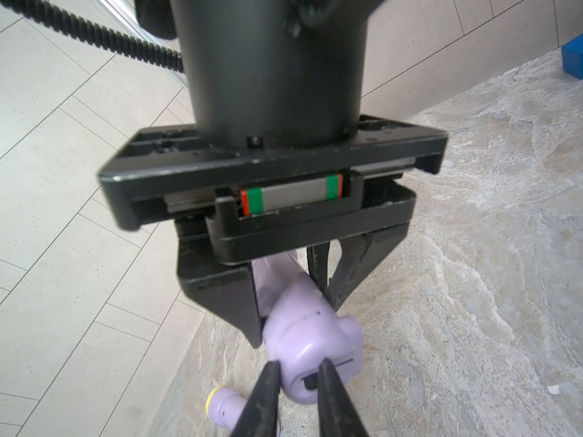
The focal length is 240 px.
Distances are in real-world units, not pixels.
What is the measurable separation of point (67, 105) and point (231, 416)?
24.12 inches

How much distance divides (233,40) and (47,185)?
0.60 metres

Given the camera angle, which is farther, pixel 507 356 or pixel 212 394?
pixel 212 394

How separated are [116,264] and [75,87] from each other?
34.5cm

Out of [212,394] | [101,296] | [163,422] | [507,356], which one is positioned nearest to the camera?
[507,356]

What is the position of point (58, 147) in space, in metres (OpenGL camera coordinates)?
(-0.448, 0.128, -0.494)

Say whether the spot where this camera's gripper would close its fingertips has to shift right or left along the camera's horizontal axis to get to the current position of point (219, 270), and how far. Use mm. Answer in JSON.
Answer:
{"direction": "left", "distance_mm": 26}

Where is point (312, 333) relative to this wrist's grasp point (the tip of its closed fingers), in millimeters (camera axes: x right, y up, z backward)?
(5, 9, -7)

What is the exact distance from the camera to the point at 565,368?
158mm

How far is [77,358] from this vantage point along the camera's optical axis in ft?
1.55

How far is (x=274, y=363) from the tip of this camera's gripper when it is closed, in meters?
0.01

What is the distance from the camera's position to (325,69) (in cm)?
6.8

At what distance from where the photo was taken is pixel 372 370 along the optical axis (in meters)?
0.25

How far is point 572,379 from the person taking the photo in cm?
15.3

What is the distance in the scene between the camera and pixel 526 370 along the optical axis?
17.1cm

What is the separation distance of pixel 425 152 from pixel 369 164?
0.02 m

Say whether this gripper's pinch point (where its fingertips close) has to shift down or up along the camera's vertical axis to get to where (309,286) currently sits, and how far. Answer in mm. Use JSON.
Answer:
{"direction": "up", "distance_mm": 21}

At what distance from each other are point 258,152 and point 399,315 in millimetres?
256

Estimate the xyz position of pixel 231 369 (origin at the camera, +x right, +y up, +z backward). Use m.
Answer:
(-0.101, -0.240, -0.409)

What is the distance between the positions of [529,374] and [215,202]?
0.25 metres

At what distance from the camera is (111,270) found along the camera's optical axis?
522mm

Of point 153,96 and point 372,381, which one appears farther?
point 153,96

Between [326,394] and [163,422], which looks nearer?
[326,394]

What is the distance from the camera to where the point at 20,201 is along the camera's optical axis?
1.485 feet

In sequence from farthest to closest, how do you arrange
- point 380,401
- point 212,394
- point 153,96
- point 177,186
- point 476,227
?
point 153,96, point 212,394, point 476,227, point 380,401, point 177,186

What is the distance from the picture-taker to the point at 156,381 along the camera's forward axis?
537 mm

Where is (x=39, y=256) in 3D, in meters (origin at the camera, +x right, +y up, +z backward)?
(-0.458, -0.065, -0.460)
